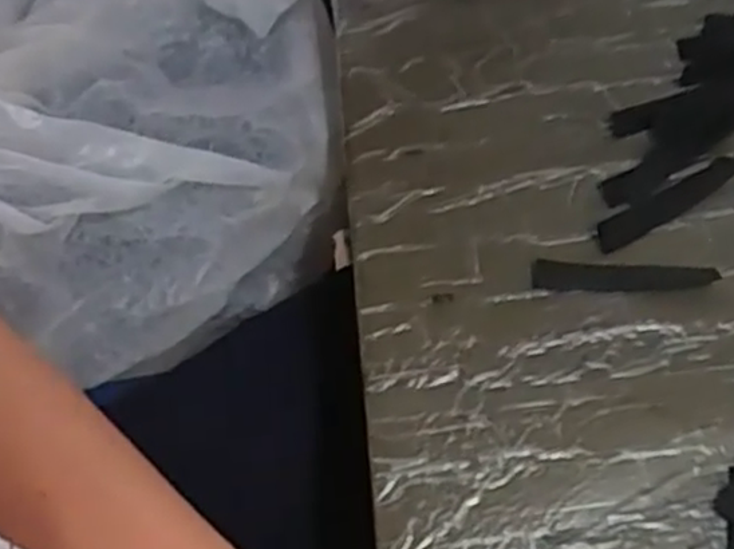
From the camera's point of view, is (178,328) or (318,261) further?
(318,261)

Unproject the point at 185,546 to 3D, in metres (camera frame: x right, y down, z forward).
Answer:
(-0.070, 0.105, 0.340)

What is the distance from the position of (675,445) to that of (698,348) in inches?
2.03

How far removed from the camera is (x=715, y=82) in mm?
475

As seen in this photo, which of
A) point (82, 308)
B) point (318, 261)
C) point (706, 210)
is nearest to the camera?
point (706, 210)

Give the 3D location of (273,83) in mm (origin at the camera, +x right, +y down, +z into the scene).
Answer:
(-59, -121, 539)

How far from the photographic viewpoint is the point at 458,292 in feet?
1.399

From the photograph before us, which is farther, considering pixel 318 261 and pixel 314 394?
pixel 314 394

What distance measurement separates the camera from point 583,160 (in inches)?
18.06

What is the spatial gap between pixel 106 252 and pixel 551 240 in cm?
24.2

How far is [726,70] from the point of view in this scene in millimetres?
476

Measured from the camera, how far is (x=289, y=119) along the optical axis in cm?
51.7

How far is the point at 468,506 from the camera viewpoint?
1.238 feet

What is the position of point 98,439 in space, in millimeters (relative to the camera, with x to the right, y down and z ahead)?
(-110, 68, 361)

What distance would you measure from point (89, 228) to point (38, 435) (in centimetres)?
14.7

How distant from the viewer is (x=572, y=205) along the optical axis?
44.5 cm

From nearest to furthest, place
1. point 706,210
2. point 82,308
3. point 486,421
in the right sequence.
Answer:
point 486,421 → point 706,210 → point 82,308

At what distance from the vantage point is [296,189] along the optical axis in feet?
1.699

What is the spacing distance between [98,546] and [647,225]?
0.981 ft

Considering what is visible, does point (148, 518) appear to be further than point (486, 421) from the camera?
No

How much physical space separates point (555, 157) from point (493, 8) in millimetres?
122

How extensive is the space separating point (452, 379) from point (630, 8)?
0.877 ft

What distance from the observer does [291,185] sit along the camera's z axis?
1.681 feet
